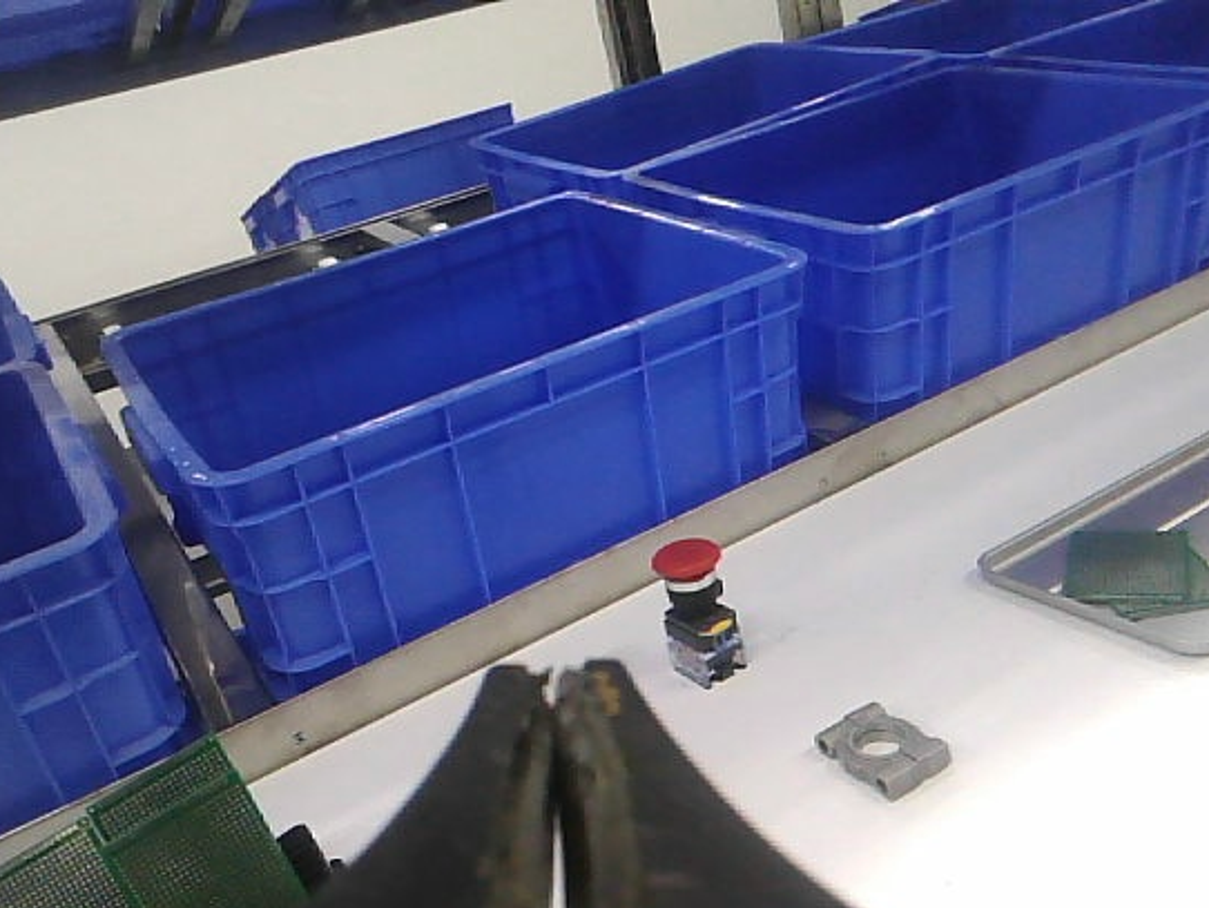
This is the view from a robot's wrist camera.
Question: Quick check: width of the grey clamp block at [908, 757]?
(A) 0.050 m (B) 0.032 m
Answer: (A)

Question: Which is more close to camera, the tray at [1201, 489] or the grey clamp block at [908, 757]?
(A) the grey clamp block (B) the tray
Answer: (A)

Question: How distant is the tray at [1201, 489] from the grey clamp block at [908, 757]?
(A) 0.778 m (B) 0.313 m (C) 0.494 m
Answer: (B)

